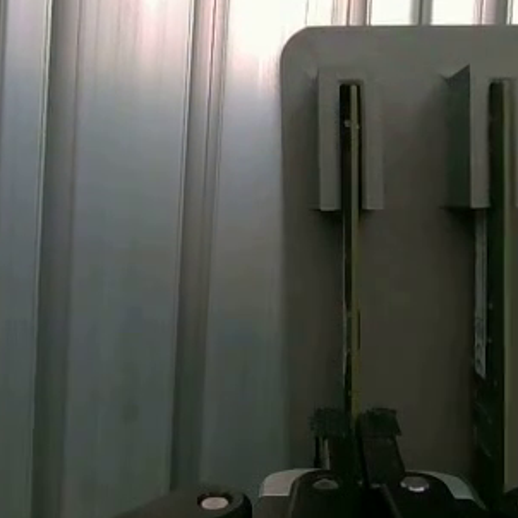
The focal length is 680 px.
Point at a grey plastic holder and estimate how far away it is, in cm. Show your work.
Location: (469, 88)
Edges: (490, 71), (490, 204)
Size in the image = 204 − 71 = 133 px
True size ≈ 3.2 cm
Depth = focal length × true size / size in the image = 680 × 3.2 / 133 = 16.4 cm
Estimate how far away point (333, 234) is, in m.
0.185
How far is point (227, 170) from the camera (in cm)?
18.9
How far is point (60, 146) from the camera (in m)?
0.190
